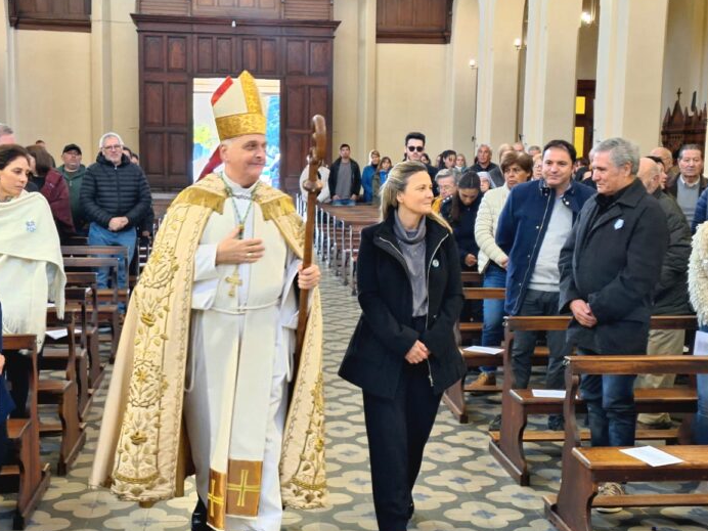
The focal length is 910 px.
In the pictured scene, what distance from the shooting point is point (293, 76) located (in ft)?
64.4

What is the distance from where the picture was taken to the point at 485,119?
16909mm

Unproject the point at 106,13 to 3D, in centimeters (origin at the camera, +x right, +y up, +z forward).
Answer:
(-521, 531, 1922)

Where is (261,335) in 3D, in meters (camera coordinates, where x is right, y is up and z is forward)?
(-0.36, -0.27, 3.57)

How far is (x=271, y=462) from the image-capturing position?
11.7ft

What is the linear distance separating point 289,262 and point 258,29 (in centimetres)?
1652

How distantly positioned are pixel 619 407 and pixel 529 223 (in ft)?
4.77

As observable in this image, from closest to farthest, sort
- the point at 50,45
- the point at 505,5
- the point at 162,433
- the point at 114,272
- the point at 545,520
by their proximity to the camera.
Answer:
the point at 162,433 → the point at 545,520 → the point at 114,272 → the point at 505,5 → the point at 50,45

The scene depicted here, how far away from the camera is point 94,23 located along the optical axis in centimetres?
1906

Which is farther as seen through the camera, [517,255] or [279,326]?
[517,255]

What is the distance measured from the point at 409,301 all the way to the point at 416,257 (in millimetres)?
188

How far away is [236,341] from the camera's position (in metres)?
3.55

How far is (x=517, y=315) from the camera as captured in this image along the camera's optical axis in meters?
5.46

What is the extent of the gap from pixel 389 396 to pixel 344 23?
57.6 ft

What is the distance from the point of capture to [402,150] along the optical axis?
20836 millimetres

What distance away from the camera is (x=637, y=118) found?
10870 millimetres

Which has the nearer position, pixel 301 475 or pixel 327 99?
pixel 301 475

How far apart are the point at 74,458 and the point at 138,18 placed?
1539cm

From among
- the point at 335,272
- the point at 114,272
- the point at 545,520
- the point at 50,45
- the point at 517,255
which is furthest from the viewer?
the point at 50,45

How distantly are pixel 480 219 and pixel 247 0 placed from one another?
14.1 m

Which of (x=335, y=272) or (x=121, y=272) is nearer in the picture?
(x=121, y=272)

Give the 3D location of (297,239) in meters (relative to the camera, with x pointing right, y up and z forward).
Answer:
(-0.23, 0.10, 3.66)

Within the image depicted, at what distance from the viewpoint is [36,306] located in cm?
474
